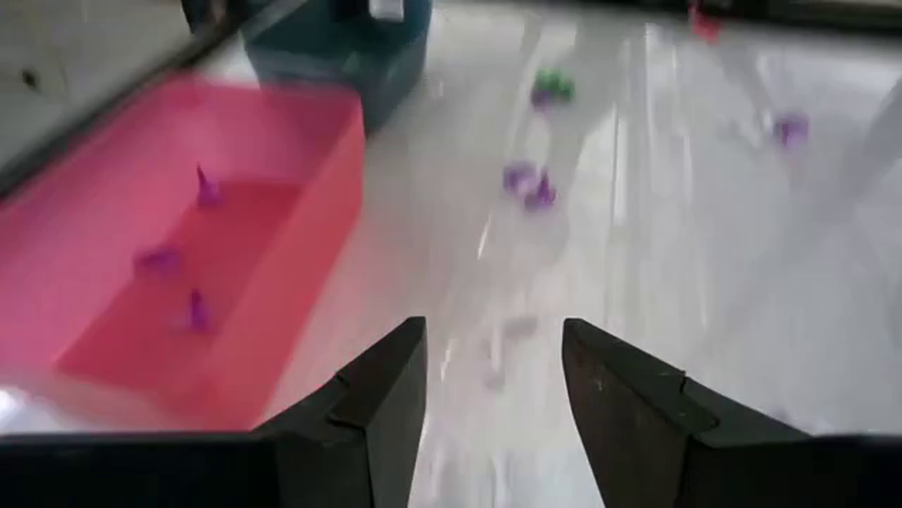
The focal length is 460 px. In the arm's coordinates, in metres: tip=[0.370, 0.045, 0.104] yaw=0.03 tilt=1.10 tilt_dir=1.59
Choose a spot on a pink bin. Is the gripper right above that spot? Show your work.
Pink bin: at (95, 312)
Where the gripper would land: (474, 480)
Gap right in the picture ≈ -0.194 m
Gap up in the picture ≈ 0.077 m
Picture right, in the arm's axes = (cos(yaw), sin(yaw)) = (cos(0.03), sin(0.03)) = (1.000, 0.030)
Picture up, in the arm's axes = (-sin(yaw), cos(yaw)) = (-0.030, 1.000)
Move = gap right × picture right + gap up × picture up = -0.194 × (1.000, 0.030) + 0.077 × (-0.030, 1.000) = (-0.196, 0.071) m
Target = tip + move = (0.370, 0.045) + (-0.196, 0.071) = (0.174, 0.116) m
Length of the move = √((-0.196)² + 0.071²) = 0.208 m
Lined up (within 0.02 m)? 0.208 ≥ 0.02, so no
